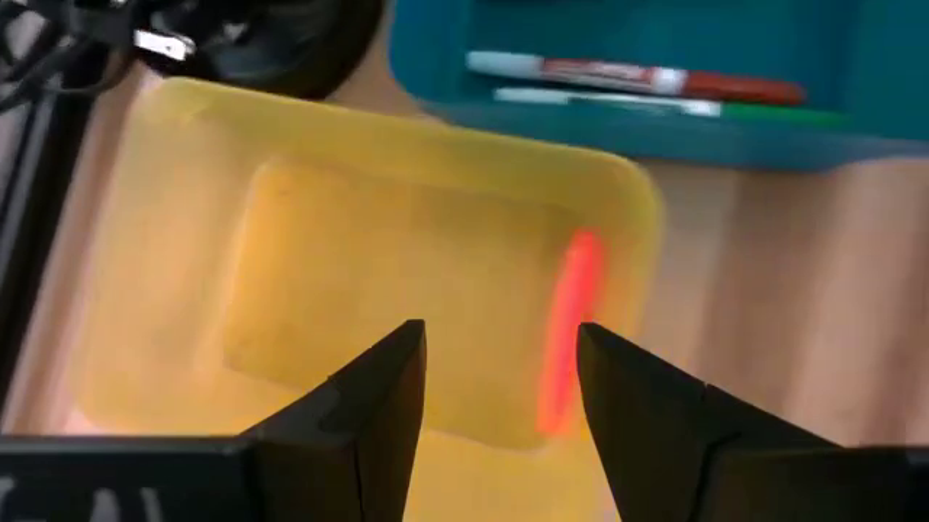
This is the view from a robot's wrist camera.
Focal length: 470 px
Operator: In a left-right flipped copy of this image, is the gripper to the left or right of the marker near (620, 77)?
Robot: right
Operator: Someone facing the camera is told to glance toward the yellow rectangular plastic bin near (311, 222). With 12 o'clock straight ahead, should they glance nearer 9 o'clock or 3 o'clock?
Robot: 3 o'clock
